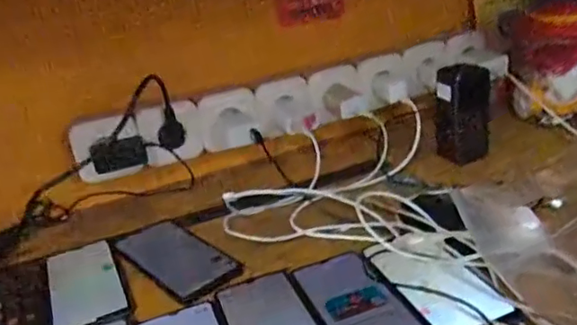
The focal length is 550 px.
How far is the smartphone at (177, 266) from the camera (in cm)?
60.7
